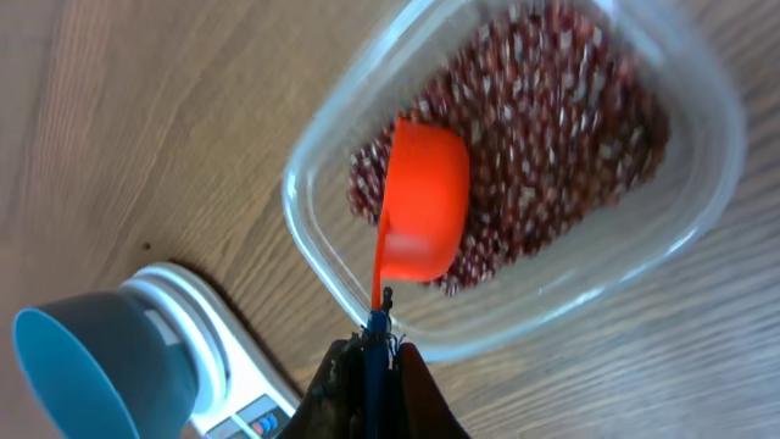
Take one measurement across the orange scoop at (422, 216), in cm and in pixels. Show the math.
True span ≈ 6.5 cm
Opposite edges: (412, 281), (437, 128)
Span in the image = √((437 − 412)² + (281 − 128)²) = 155 px
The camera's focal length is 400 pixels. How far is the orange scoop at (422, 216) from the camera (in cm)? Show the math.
Depth = focal length × true span / span in the image = 400 × 6.5 / 155 = 16.8 cm
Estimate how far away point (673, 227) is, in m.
0.178
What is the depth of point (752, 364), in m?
0.180
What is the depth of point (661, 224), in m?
0.180
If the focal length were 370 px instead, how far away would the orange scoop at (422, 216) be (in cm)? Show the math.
Depth = focal length × true span / span in the image = 370 × 6.5 / 155 = 15.5 cm
